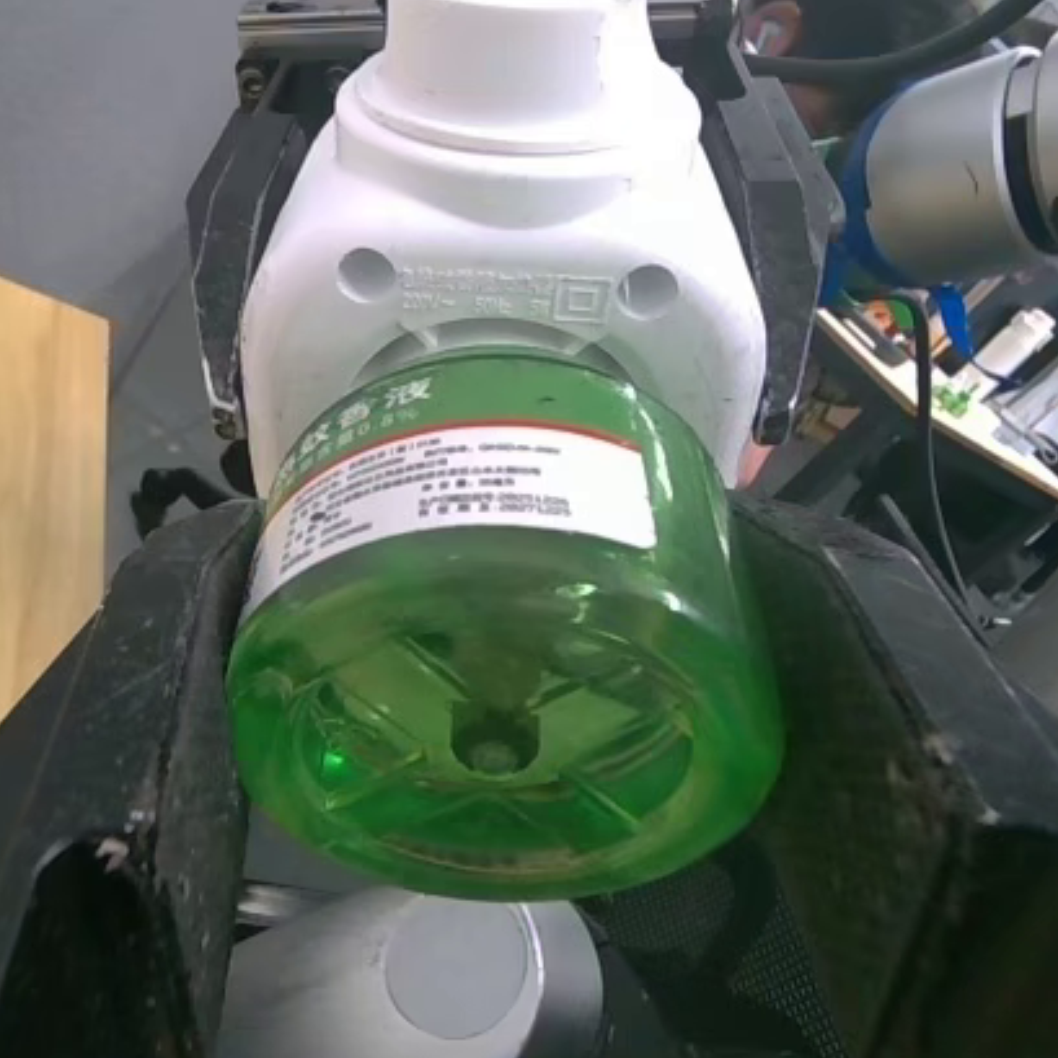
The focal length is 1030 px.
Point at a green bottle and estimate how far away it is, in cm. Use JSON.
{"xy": [497, 684], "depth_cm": 7.2}
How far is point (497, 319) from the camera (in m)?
0.094
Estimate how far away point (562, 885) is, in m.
0.083
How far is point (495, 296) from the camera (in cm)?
9.2
